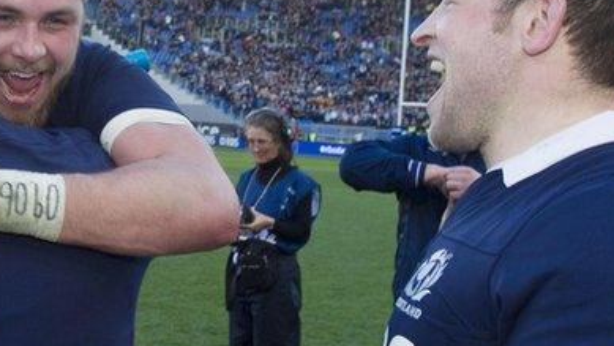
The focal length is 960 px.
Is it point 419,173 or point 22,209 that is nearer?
point 22,209

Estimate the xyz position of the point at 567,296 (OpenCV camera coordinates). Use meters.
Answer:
(0.40, 0.19, 1.52)

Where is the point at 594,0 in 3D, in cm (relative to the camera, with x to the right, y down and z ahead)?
(56, -34, 192)

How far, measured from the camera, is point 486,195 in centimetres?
207

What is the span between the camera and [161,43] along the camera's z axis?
45.5 m

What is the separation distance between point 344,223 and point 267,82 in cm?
2581

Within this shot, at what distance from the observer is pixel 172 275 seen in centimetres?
1224

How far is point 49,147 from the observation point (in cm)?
204

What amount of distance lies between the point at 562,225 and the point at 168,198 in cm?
83

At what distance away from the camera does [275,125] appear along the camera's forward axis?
6.82 m

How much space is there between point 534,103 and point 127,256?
0.90 metres

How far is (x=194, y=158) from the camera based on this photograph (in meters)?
2.19

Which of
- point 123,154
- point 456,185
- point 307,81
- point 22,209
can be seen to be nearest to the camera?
point 22,209

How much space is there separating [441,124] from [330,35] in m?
46.0

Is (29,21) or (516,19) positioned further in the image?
(29,21)

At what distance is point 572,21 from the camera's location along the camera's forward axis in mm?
1922

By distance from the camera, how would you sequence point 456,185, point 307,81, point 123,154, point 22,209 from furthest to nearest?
point 307,81, point 456,185, point 123,154, point 22,209

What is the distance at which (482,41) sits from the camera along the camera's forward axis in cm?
203

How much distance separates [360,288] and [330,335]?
99.3 inches

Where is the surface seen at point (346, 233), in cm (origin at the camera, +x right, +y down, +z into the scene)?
(67, 103, 1670)

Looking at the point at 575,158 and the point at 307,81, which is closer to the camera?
the point at 575,158

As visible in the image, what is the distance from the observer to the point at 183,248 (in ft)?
6.86

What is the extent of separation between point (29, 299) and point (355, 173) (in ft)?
13.2
